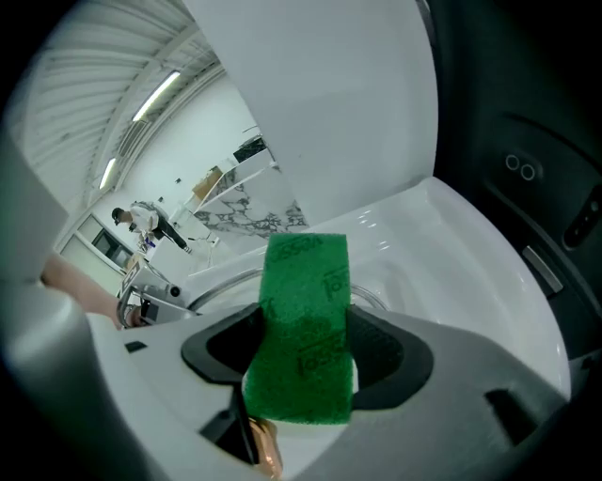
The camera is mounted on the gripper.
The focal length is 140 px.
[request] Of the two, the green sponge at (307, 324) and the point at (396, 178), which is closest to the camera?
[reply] green sponge at (307, 324)
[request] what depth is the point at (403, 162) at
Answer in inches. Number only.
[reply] 6.5
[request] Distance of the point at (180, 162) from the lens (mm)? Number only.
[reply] 2846
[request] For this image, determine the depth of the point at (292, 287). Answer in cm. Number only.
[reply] 10.4
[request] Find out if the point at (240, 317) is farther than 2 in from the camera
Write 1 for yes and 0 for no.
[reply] 1
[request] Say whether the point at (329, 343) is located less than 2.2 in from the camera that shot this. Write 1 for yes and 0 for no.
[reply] 0
